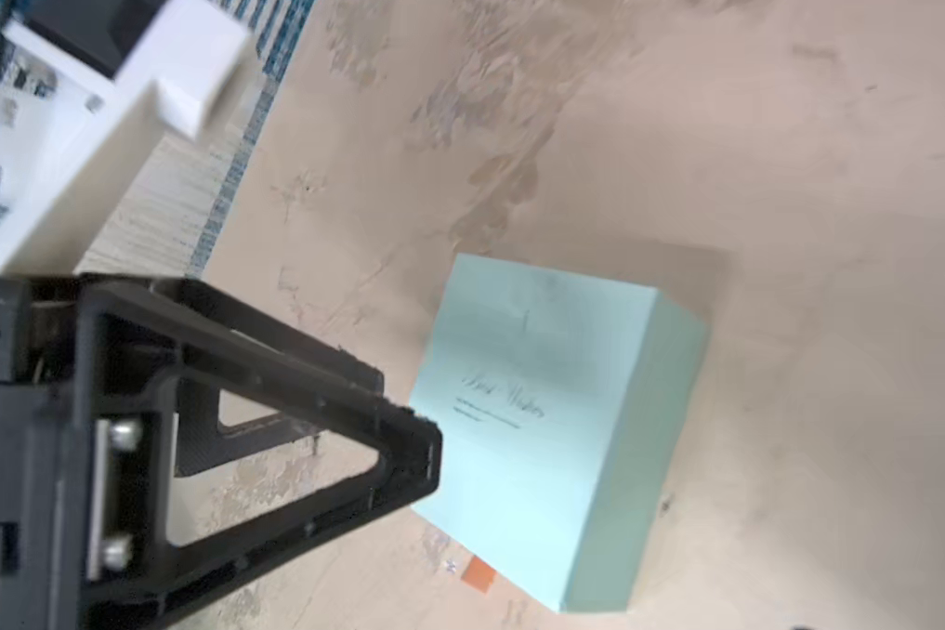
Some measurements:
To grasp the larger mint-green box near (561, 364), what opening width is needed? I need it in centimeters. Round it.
10 centimeters
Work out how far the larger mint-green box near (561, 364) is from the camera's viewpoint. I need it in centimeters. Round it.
20 centimeters
